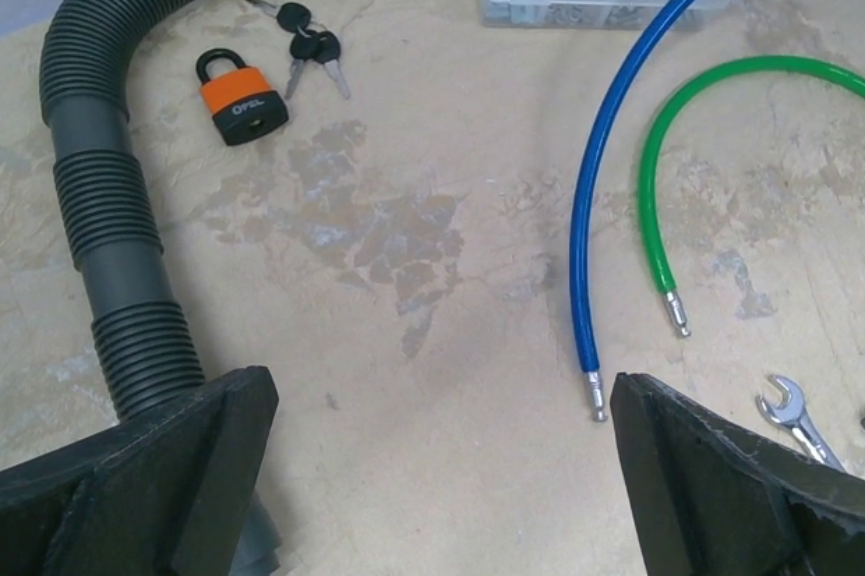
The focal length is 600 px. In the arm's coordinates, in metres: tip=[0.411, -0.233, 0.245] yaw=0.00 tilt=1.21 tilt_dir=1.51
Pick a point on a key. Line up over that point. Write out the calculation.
Key: at (329, 43)
Going straight down, the gripper lands at: (402, 460)
Gap right in the image: about -0.065 m
Gap up in the image: about 0.288 m
Image right, in the arm's axes = (cos(yaw), sin(yaw)) = (cos(0.00), sin(0.00)) = (1.000, 0.000)
Image up, in the arm's axes = (-sin(yaw), cos(yaw)) = (0.000, 1.000)
Move = gap right * image right + gap up * image up = -0.065 * (1.000, 0.000) + 0.288 * (0.000, 1.000) = (-0.065, 0.288) m
Goal = tip + move = (0.411, -0.233) + (-0.065, 0.288) = (0.346, 0.055) m
Distance to move = sqrt((-0.065)^2 + 0.288^2) = 0.295 m
Lined up before the move (within 0.02 m)? 0.295 >= 0.02, so no
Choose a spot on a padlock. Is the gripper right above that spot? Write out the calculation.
Padlock: at (247, 106)
Going straight down, the gripper lands at: (402, 460)
Gap right in the image: about -0.110 m
Gap up in the image: about 0.216 m
Image right, in the arm's axes = (cos(yaw), sin(yaw)) = (cos(0.00), sin(0.00)) = (1.000, 0.000)
Image up, in the arm's axes = (-sin(yaw), cos(yaw)) = (0.000, 1.000)
Move = gap right * image right + gap up * image up = -0.110 * (1.000, 0.000) + 0.216 * (0.000, 1.000) = (-0.110, 0.216) m
Goal = tip + move = (0.411, -0.233) + (-0.110, 0.216) = (0.301, -0.017) m
Distance to move = sqrt((-0.110)^2 + 0.216^2) = 0.242 m
Lined up (within 0.02 m)? 0.242 >= 0.02, so no
